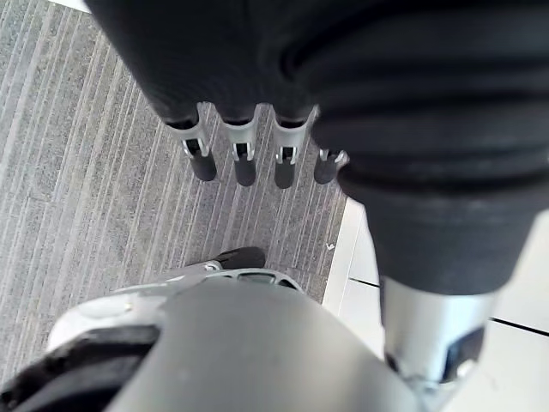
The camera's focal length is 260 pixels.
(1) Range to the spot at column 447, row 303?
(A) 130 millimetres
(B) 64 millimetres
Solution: B
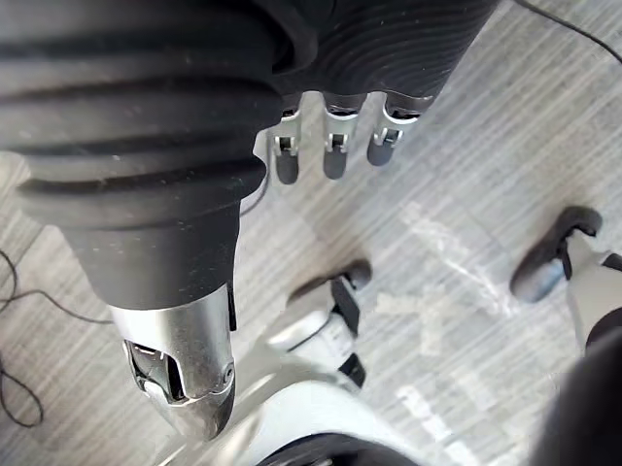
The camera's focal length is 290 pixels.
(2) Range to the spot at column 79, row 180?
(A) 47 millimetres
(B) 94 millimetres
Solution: A
